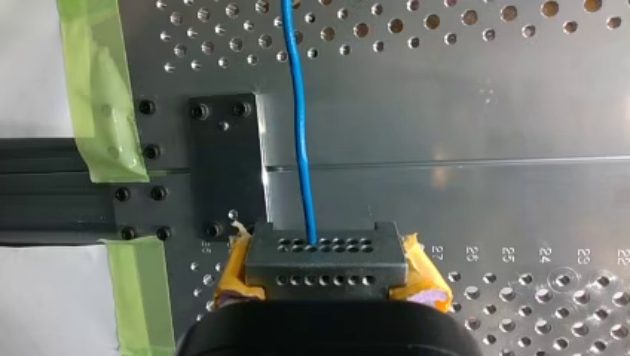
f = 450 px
Q1. Which has the larger depth value, the point at (511,169) or the point at (85,51)?
A: the point at (511,169)
B: the point at (85,51)
A1. B

Q2. distance from camera to the point at (519,330)?
A: 18.4 cm
B: 12.5 cm
C: 27.2 cm
A2. C

Q3. what depth is the point at (424,89) at
A: 26.0 cm
B: 53.2 cm
C: 37.2 cm
A3. A

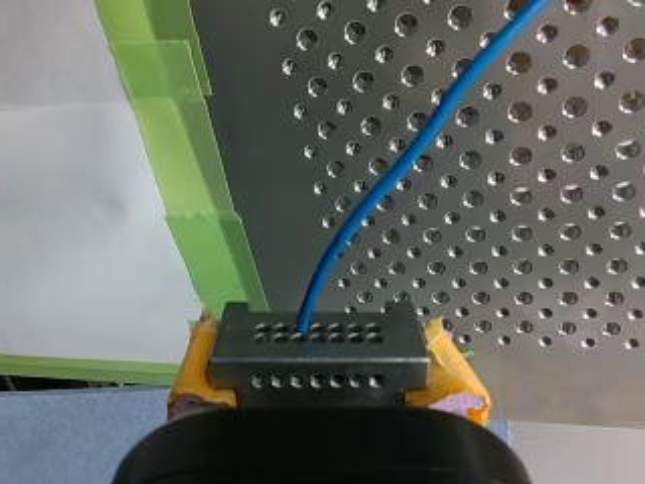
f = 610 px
Q4. Which has the larger depth value, the point at (138,95) or the point at (200,285)?
A: the point at (138,95)
B: the point at (200,285)
A4. B

Q5. distance from camera to the point at (210,117)?
A: 46.2 cm
B: 28.7 cm
A5. B

Q6. what depth is the point at (61,412) at
A: 46.6 cm
B: 89.6 cm
C: 172.1 cm
D: 330.6 cm
A6. A

